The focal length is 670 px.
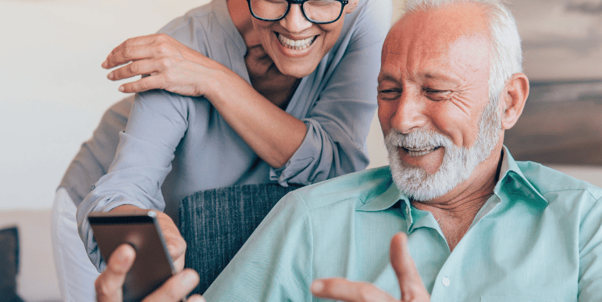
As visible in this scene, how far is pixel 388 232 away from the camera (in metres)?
1.38

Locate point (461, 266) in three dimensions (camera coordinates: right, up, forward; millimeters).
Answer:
(309, -222, 1293)

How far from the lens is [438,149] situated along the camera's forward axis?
4.53ft

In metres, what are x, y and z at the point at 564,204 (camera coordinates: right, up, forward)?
(0.52, -0.11, 1.33)

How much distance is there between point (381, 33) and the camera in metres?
1.75

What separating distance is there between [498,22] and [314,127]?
0.47 meters

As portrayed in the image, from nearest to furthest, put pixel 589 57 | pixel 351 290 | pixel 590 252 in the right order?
1. pixel 351 290
2. pixel 590 252
3. pixel 589 57

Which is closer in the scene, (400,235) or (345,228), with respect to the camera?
(400,235)

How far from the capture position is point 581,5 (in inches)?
147

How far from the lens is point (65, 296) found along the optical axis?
2219mm

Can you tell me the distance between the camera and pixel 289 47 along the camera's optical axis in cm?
145

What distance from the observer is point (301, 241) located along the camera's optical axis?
137cm

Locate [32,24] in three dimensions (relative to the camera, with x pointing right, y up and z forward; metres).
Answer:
(-1.59, 0.75, 3.90)

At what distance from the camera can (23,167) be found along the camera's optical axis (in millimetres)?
3939

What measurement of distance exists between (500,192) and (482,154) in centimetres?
8

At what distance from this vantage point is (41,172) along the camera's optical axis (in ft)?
13.2

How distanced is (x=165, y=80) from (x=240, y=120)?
0.19 m

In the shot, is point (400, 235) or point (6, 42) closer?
point (400, 235)

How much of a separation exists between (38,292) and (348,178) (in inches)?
111

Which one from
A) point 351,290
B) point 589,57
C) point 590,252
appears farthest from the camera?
point 589,57

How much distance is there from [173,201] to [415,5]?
76 centimetres

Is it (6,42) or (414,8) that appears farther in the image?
(6,42)

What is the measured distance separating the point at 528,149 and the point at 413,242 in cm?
286
